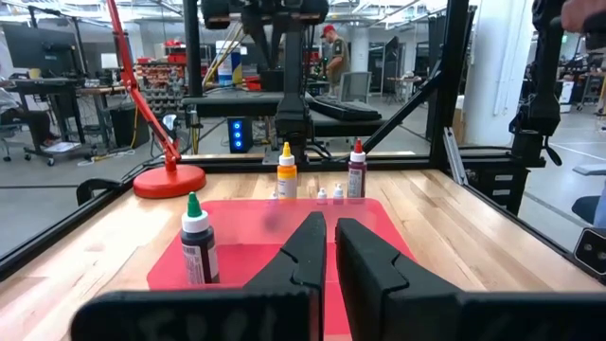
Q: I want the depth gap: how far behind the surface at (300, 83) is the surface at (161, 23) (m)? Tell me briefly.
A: The surface at (161, 23) sits 3.56 metres further back.
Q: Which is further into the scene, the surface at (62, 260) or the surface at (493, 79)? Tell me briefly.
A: That's the surface at (493, 79).
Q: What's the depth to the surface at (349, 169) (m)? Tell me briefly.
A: I'd estimate 0.58 metres.
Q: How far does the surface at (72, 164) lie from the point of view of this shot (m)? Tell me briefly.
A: Approximately 3.36 metres.
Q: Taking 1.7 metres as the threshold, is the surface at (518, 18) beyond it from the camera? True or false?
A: True
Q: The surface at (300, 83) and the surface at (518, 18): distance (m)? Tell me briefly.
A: Straight line: 3.65 metres.
